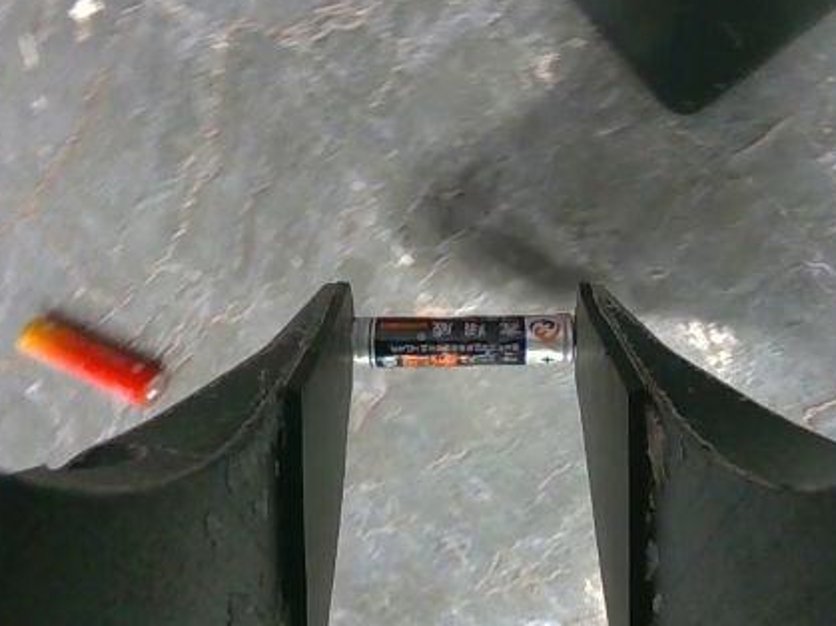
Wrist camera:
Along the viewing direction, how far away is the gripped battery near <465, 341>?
It's roughly 5.9 inches from the lens.

